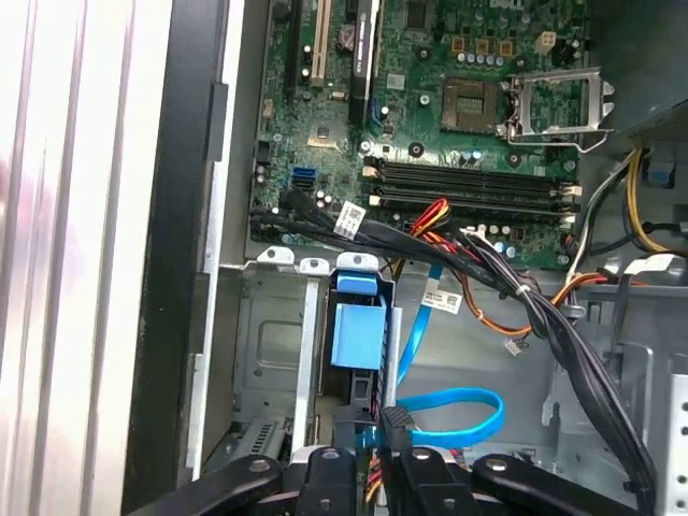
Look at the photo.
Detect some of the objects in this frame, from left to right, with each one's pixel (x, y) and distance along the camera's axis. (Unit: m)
1. blue plastic latch: [359, 330], 0.179 m
2. blue plastic latch: [366, 284], 0.176 m
3. green motherboard: [431, 128], 0.323 m
4. metal CPU socket bracket: [521, 88], 0.319 m
5. black cable bundle: [595, 389], 0.216 m
6. yellow cable: [634, 217], 0.294 m
7. blue plastic latch: [658, 174], 0.332 m

